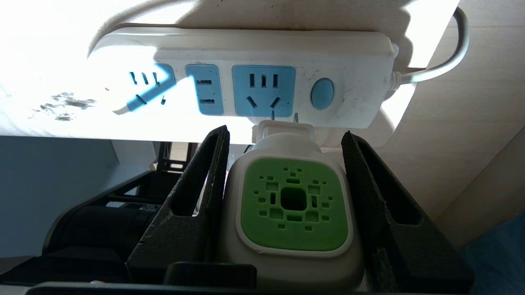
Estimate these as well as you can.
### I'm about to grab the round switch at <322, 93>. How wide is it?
1.3 centimetres

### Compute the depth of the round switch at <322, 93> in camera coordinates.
15.1 centimetres

